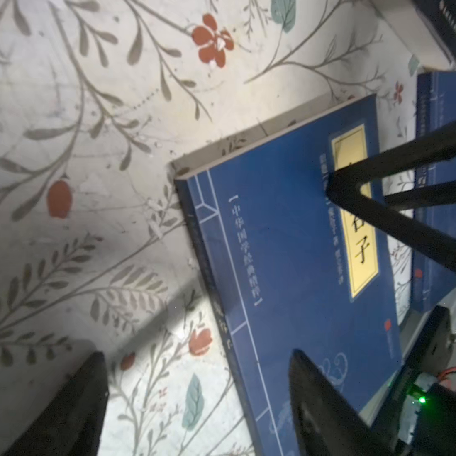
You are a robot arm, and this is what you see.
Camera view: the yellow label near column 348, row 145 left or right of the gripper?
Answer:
right
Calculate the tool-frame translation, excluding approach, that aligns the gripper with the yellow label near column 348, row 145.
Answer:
8 centimeters to the right; 5 centimeters up
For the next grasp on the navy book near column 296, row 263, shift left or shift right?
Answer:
right
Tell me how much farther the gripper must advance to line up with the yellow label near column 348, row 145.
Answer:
8 centimeters
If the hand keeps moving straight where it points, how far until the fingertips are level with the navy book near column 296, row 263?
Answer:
5 centimeters
